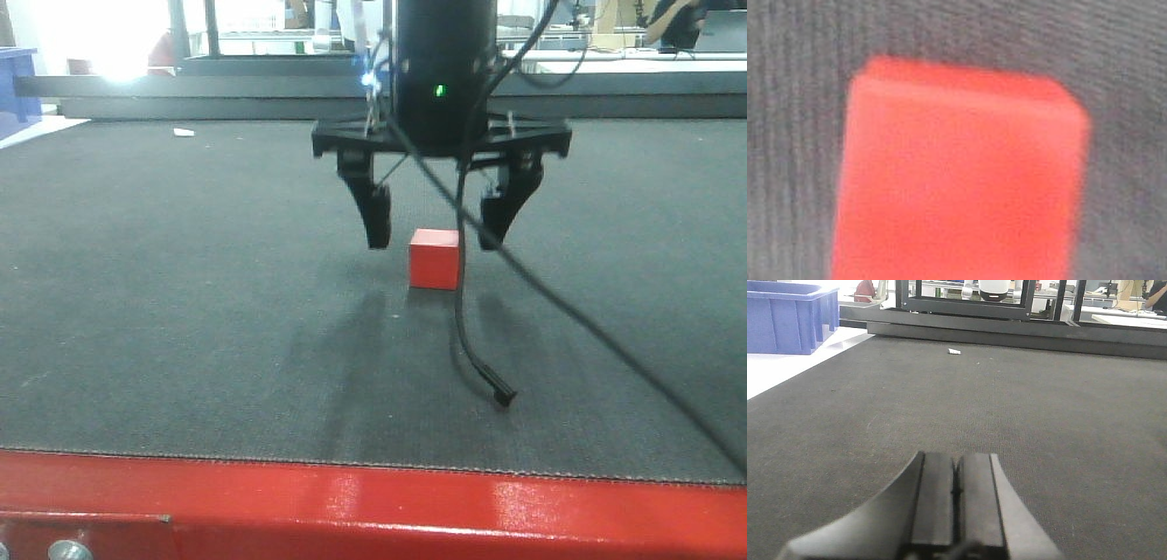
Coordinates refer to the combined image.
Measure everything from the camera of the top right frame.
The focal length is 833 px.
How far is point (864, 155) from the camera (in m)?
0.121
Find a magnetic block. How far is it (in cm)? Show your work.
Position in the image: (958, 200)
Endpoints: (838, 184), (1077, 213)
Size in pixels = sqrt((1077 - 838)^2 + (213 - 184)^2) = 241 px
True size ≈ 3.5 cm
Depth = focal length * true size / size in pixels = 833 * 3.5 / 241 = 12.1 cm
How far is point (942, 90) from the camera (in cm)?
12.2
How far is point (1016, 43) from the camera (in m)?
0.154
